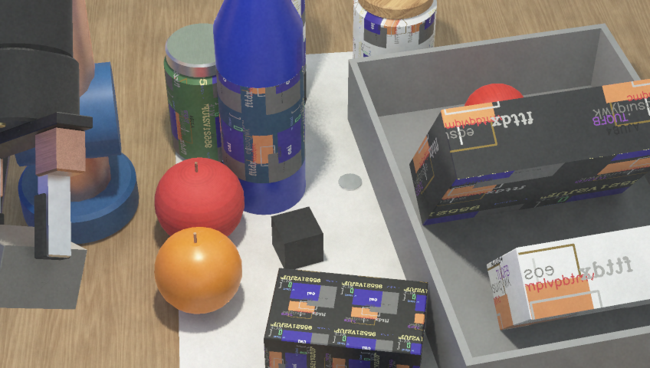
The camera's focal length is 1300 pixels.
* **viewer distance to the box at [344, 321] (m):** 1.019
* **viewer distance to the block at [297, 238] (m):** 1.122
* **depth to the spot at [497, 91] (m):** 1.210
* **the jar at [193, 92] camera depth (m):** 1.176
